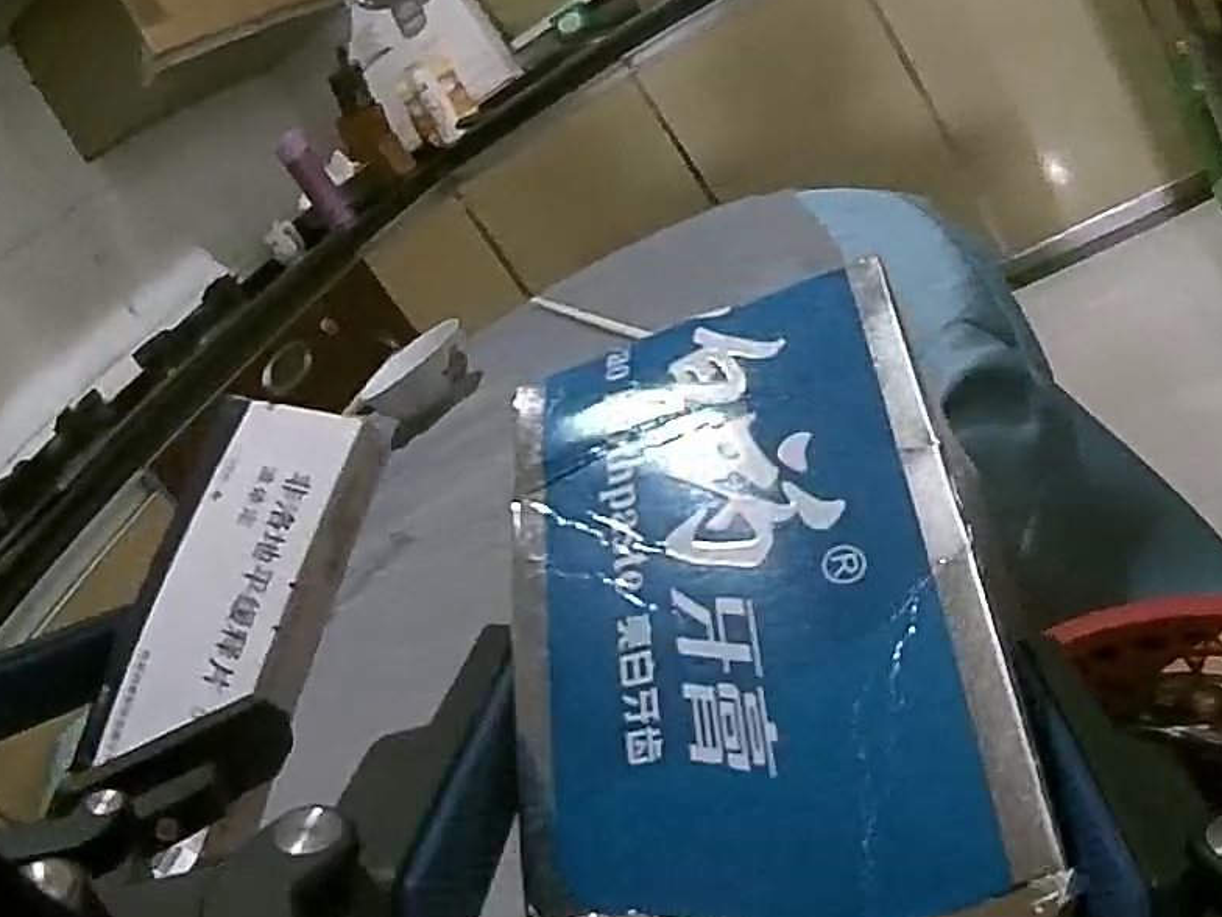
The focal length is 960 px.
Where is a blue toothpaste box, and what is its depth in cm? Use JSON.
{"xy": [780, 761], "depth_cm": 9.0}
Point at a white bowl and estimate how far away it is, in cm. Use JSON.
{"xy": [415, 381], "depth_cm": 82.7}
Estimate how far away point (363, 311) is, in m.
1.387
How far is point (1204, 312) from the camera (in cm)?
137.8
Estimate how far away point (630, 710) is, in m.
0.097
